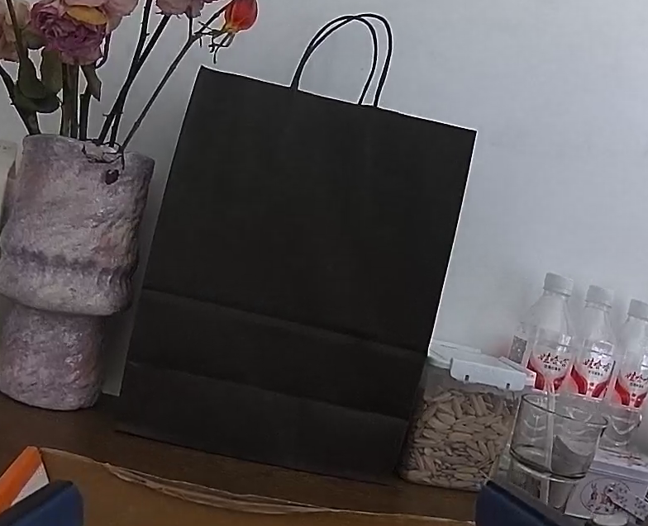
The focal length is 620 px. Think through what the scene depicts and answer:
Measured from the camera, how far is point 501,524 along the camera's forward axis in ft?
0.402

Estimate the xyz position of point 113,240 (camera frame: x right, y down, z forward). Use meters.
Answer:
(-0.180, -0.022, 0.511)

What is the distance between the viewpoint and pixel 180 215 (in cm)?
50.9

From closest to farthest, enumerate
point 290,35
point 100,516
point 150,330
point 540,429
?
point 100,516 < point 150,330 < point 540,429 < point 290,35

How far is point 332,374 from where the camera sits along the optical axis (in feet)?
1.720

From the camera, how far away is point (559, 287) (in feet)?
2.052

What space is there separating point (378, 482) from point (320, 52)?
424 mm

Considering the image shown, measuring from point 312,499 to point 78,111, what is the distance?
376 millimetres

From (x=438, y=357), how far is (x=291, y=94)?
0.267m

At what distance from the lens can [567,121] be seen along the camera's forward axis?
658 millimetres

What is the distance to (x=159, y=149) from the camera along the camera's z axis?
0.594 meters

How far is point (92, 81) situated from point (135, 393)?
0.266m

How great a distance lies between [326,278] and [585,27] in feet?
1.485

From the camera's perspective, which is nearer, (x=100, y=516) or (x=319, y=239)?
(x=100, y=516)

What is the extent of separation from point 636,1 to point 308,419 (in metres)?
0.646

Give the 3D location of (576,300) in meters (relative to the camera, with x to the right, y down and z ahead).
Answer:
(0.281, 0.036, 0.648)

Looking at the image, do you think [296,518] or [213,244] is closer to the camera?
[296,518]

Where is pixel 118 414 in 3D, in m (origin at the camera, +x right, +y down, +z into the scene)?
(-0.177, 0.129, 0.501)

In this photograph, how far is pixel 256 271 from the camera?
51.8 centimetres

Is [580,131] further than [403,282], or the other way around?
[580,131]

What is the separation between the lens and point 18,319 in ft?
1.651

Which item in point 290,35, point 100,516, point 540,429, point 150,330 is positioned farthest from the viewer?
point 290,35

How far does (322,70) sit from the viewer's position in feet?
2.010
